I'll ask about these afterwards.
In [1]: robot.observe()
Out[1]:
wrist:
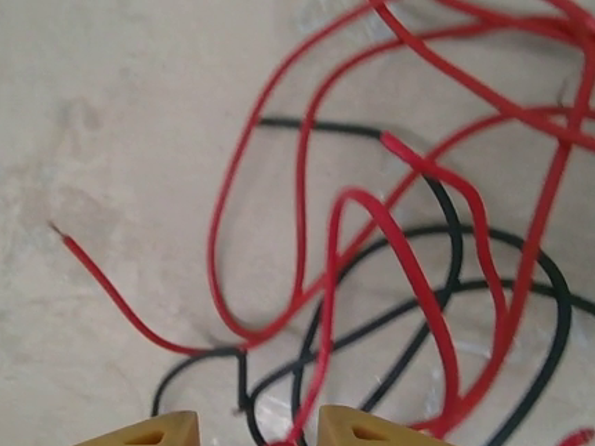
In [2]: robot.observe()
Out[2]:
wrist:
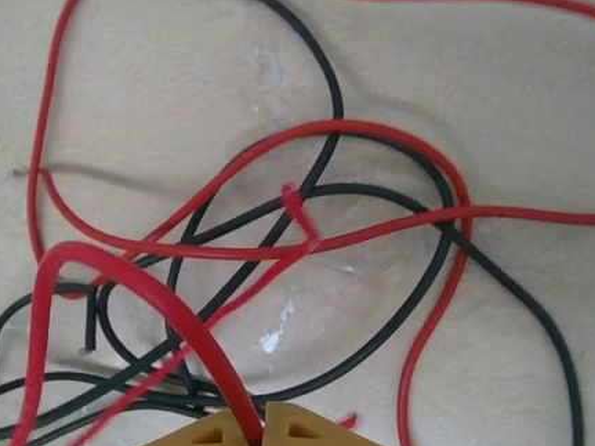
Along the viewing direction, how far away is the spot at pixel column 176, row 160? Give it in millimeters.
About 184 mm.
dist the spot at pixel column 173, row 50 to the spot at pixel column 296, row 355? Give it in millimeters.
About 110 mm, straight-line.
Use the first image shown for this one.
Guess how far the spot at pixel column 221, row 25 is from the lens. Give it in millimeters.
Somewhere near 213 mm.
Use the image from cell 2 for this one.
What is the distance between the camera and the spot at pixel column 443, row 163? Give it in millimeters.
About 160 mm.
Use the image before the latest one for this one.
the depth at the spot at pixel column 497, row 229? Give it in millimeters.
I'd say 164 mm.
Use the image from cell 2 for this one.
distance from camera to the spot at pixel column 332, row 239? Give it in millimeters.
The depth is 169 mm.
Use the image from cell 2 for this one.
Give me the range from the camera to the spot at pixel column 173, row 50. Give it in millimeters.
The camera is 184 mm from the spot at pixel column 173, row 50.
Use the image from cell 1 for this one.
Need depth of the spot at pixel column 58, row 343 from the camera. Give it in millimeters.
Looks like 250 mm.
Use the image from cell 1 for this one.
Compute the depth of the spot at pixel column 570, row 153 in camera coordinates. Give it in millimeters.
It's about 157 mm away.
